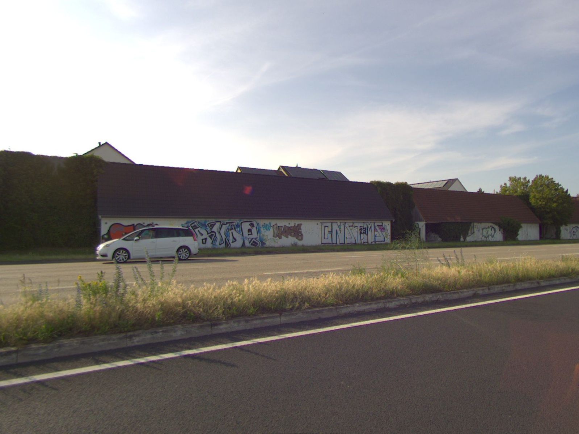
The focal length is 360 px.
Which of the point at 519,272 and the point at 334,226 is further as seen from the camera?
the point at 334,226

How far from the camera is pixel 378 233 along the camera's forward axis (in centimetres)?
3715

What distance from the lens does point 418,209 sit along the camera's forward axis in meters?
40.8

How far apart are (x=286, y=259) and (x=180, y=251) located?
18.9 ft

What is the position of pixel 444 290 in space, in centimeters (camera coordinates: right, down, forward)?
(308, 141, 691)

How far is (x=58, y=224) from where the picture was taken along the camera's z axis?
25550 mm

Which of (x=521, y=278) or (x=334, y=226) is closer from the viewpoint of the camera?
(x=521, y=278)

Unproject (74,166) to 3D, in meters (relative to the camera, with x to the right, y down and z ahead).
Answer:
(-15.63, -3.53, 26.61)

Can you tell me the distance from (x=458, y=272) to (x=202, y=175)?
2619 centimetres

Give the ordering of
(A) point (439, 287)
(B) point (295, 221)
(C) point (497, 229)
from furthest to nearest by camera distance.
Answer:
1. (C) point (497, 229)
2. (B) point (295, 221)
3. (A) point (439, 287)

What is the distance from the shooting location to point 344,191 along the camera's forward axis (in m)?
37.4

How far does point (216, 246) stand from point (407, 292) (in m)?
18.7

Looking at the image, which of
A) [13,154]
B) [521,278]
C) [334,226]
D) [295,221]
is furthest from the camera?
[334,226]

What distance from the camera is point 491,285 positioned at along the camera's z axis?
7.66 m

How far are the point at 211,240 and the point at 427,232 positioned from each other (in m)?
27.2

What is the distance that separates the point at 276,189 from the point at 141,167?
1159 centimetres

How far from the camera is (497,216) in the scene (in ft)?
153

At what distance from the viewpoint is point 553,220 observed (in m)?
51.5

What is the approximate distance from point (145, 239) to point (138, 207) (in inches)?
405

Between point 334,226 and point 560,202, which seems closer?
point 334,226

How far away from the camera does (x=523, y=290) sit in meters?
7.43

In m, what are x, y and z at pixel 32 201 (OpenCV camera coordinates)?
(-17.56, -1.04, 25.18)

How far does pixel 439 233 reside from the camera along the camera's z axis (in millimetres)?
41476
